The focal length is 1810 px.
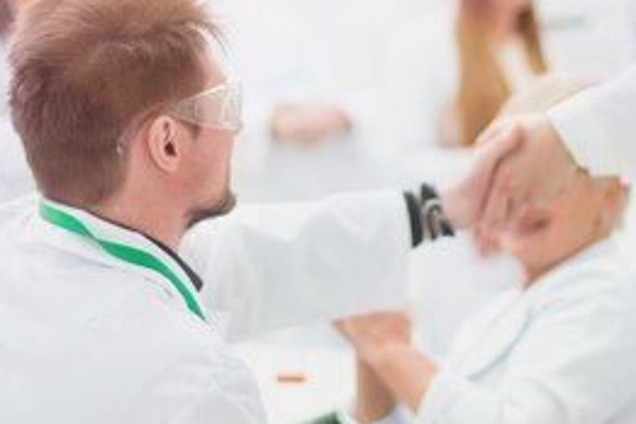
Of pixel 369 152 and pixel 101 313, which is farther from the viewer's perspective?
pixel 369 152

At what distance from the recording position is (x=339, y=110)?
152 inches

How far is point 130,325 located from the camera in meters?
1.45

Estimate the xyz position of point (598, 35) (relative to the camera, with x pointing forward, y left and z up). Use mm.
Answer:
(5208, -813, 512)

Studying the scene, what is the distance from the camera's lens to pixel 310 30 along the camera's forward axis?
160 inches

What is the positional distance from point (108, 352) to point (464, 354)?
977 millimetres

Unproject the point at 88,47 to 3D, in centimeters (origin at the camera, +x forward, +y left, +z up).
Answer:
(153, 19, 14)

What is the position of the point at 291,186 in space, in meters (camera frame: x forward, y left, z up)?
(3.91, 0.06, 0.06)

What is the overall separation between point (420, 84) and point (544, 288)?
5.85 feet

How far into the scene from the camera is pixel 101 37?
1.53 m

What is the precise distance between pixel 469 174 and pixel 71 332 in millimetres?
741

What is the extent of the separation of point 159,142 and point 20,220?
6.3 inches

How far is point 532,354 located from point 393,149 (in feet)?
5.76

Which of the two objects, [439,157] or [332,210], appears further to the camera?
[439,157]

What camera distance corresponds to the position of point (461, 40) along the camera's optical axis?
4.00 m

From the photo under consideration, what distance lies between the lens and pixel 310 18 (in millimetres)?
4070

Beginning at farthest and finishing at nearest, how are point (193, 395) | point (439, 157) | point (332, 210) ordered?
1. point (439, 157)
2. point (332, 210)
3. point (193, 395)

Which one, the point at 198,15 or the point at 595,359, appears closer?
the point at 198,15

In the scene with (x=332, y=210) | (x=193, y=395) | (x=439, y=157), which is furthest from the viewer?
(x=439, y=157)

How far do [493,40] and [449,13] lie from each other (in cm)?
12

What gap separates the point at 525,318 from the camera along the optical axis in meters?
2.23

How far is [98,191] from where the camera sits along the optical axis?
1.55 meters

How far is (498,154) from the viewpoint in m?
2.08
